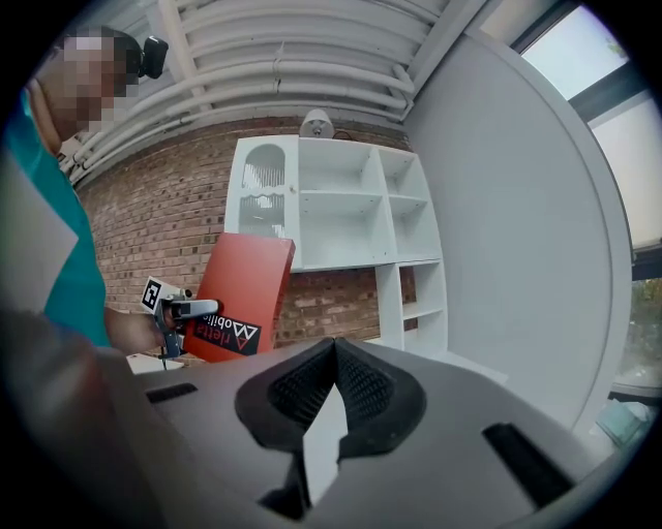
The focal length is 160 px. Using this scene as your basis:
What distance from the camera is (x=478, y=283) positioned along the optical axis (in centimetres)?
76.9

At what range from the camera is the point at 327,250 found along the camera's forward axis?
34.02 inches

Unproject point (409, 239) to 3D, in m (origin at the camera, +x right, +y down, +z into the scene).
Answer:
(0.481, -0.160, 0.949)

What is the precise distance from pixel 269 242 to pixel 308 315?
0.682 meters

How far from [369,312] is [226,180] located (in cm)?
129.1

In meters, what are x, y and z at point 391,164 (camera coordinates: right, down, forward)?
(0.357, -0.624, 0.857)

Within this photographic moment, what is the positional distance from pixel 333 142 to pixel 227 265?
30.91 inches

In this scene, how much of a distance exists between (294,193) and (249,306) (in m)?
0.504

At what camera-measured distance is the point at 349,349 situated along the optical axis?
92mm

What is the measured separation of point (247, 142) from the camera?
1.916 ft

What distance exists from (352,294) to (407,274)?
1.377ft

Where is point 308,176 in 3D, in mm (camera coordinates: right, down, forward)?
(-159, -542, 885)

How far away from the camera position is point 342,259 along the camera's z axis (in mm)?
875

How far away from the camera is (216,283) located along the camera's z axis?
253 millimetres

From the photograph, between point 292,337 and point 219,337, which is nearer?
point 219,337

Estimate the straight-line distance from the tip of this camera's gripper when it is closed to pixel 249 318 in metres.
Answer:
0.189

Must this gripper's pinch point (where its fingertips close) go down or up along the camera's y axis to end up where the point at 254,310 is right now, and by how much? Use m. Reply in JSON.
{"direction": "down", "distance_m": 0.025}

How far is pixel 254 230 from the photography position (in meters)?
0.568

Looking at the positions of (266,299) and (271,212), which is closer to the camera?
(266,299)

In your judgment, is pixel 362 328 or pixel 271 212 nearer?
pixel 271 212

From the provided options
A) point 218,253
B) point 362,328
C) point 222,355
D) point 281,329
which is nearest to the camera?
point 222,355

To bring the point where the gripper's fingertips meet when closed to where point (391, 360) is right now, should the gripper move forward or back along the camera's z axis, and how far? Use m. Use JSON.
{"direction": "back", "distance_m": 0.031}

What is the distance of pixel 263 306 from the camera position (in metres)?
0.244

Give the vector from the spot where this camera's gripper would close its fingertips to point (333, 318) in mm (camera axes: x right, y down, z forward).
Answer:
(1, 273, 795)

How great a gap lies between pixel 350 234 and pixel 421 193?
0.482 meters

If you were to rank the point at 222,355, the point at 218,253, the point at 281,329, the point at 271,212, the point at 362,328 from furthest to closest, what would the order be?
the point at 362,328, the point at 281,329, the point at 271,212, the point at 218,253, the point at 222,355

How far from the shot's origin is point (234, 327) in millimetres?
228
